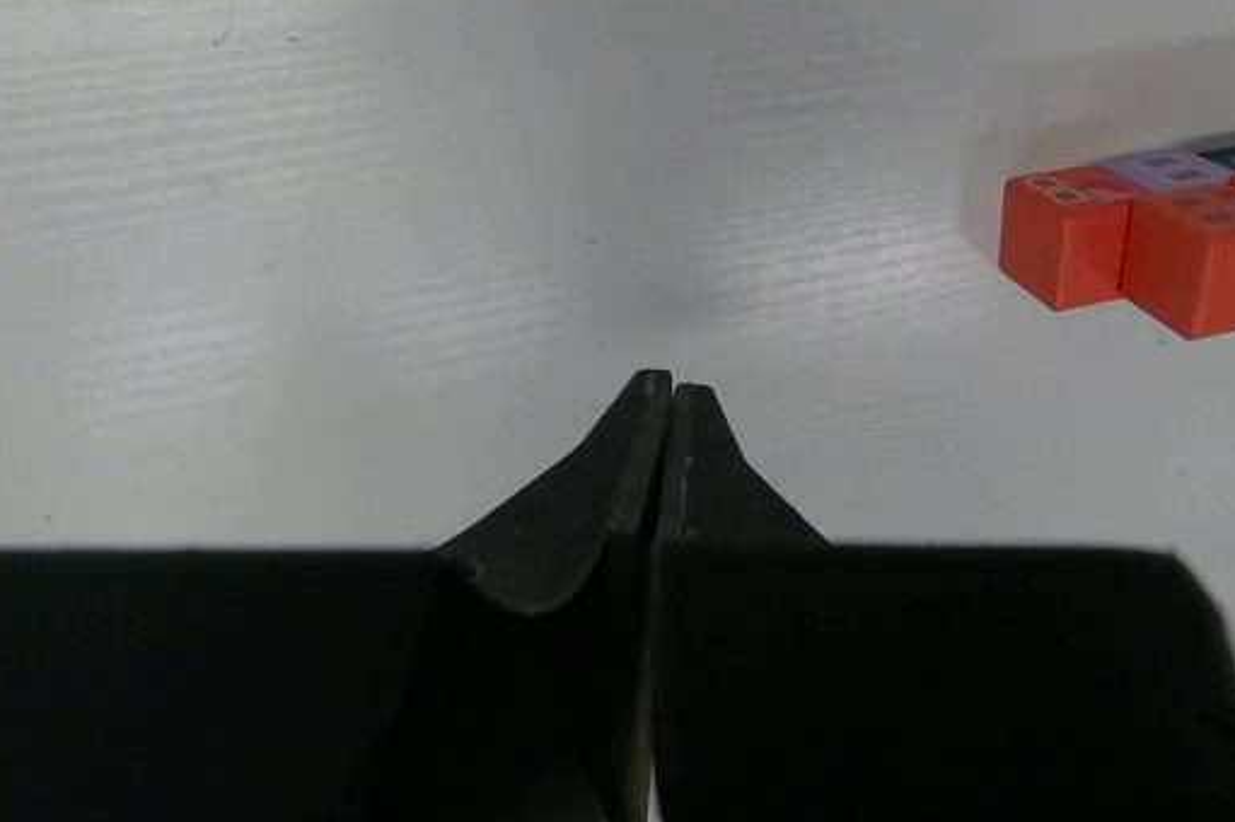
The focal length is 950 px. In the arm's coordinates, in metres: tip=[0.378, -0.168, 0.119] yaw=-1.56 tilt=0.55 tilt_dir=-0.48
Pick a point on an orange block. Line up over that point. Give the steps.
Orange block: pixel (1209, 269)
Going straight down, the gripper lands at: (570, 201)
Error right in the picture ≈ 0.147 m
Error up in the picture ≈ -0.011 m
Picture right, in the arm's axes = (cos(yaw), sin(yaw)) = (cos(-1.56), sin(-1.56)) = (0.011, -1.000)
Picture up, in the arm's axes = (-sin(yaw), cos(yaw)) = (1.000, 0.011)
Move = error right × picture right + error up × picture up = 0.147 × (0.011, -1.000) + (-0.011) × (1.000, 0.011) = (-0.009, -0.147) m
New position = tip + move = (0.378, -0.168) + (-0.009, -0.147) = (0.369, -0.315) m
Distance to move = √((-0.009)² + (-0.147)²) = 0.147 m
Already lined up (within 0.02 m)? 0.147 ≥ 0.02, so no
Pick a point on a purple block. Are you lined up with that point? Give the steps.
Purple block: pixel (1168, 172)
Going straight down, the gripper lands at: (570, 201)
Error right in the picture ≈ 0.166 m
Error up in the picture ≈ 0.001 m
Picture right, in the arm's axes = (cos(yaw), sin(yaw)) = (cos(-1.56), sin(-1.56)) = (0.011, -1.000)
Picture up, in the arm's axes = (-sin(yaw), cos(yaw)) = (1.000, 0.011)
Move = error right × picture right + error up × picture up = 0.166 × (0.011, -1.000) + 0.001 × (1.000, 0.011) = (0.003, -0.166) m
New position = tip + move = (0.378, -0.168) + (0.003, -0.166) = (0.381, -0.334) m
Distance to move = √(0.003² + (-0.166)²) = 0.166 m
Lined up (within 0.02 m)? 0.166 ≥ 0.02, so no
